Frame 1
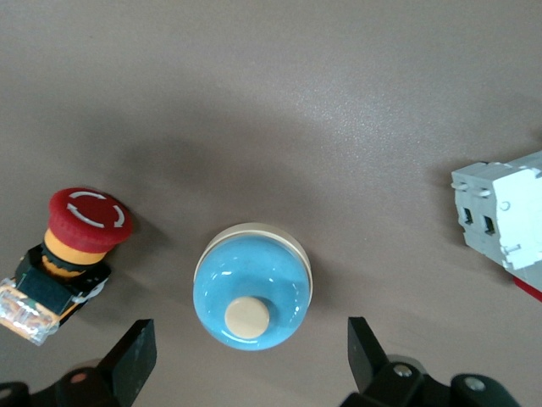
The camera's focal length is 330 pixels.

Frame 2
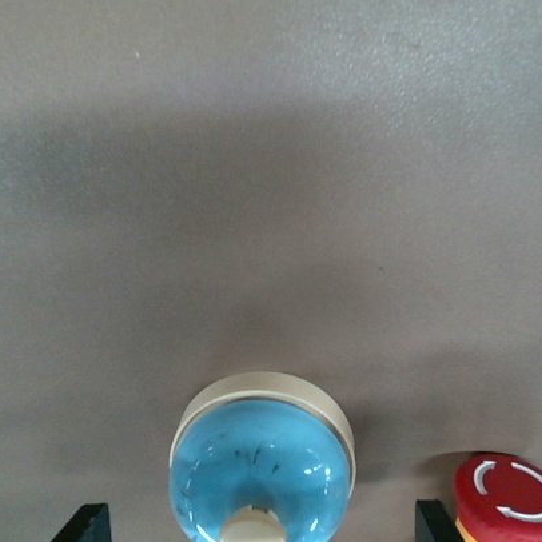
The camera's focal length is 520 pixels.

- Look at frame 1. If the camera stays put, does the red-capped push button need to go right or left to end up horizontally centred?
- right
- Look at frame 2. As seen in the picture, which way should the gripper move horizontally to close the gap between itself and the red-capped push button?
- right
